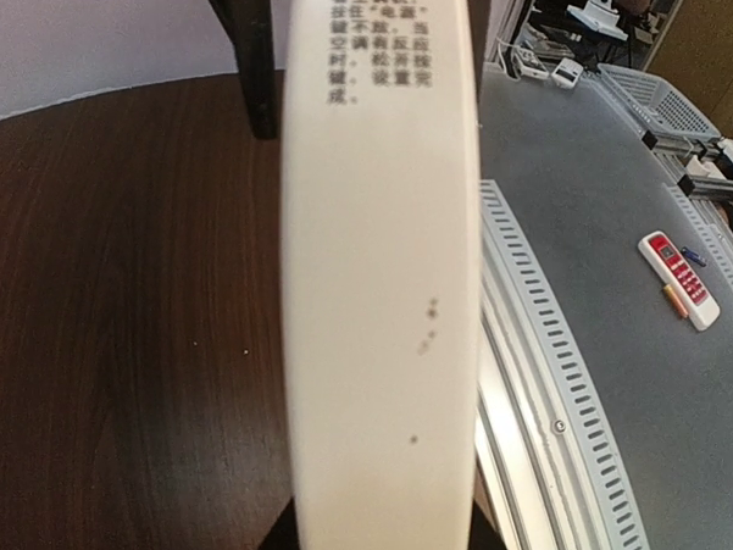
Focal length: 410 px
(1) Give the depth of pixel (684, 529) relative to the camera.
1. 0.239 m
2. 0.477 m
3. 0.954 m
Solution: 1.
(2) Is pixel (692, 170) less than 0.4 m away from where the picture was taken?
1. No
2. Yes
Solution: 1.
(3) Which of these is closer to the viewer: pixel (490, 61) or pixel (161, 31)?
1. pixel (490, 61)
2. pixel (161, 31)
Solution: 2.
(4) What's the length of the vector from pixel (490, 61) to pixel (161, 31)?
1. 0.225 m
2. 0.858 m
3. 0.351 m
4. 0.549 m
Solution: 4.
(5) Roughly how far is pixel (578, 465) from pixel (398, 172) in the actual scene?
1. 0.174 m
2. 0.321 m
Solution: 2.
